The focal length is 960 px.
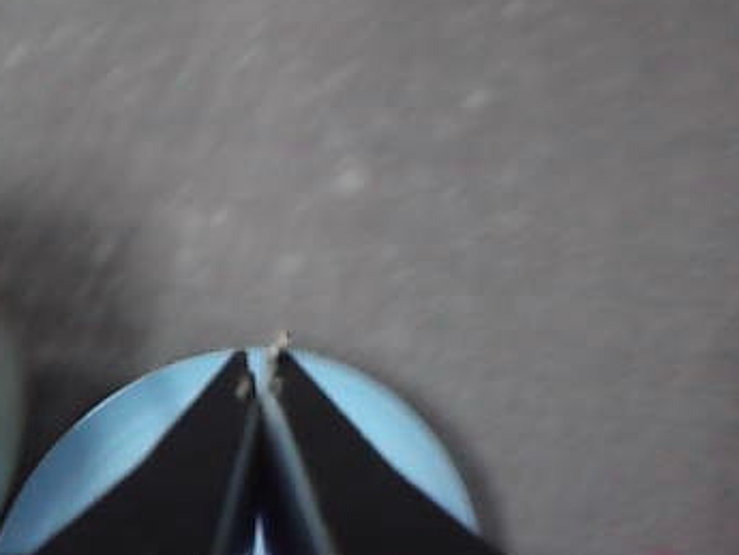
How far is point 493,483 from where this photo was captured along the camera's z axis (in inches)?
16.41

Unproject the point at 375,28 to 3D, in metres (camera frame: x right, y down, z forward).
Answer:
(0.005, -0.157, 0.602)

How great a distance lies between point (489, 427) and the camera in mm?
432

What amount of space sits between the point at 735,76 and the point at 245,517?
48.6cm

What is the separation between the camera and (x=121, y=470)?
0.44 meters

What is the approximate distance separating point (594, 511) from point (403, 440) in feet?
0.26

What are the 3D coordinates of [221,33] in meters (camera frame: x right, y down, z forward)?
(-0.098, -0.163, 0.628)

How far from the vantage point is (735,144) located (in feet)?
1.64

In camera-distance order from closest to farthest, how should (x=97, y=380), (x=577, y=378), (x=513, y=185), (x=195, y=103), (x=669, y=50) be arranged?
(x=577, y=378) < (x=97, y=380) < (x=513, y=185) < (x=669, y=50) < (x=195, y=103)

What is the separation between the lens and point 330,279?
492mm

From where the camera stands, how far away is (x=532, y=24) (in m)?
0.58

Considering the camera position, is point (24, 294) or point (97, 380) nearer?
point (97, 380)

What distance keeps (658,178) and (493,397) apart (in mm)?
145

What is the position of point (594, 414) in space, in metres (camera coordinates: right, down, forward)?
(0.094, 0.057, 0.428)

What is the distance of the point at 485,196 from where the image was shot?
50.7 cm

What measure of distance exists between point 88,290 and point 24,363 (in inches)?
2.01

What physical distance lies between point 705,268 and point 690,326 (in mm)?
32

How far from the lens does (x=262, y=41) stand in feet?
2.02

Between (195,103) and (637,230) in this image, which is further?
(195,103)

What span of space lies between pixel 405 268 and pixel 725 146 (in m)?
0.17

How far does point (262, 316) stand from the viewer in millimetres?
485

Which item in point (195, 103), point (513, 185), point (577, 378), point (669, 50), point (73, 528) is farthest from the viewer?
point (195, 103)

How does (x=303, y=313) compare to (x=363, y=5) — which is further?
(x=363, y=5)
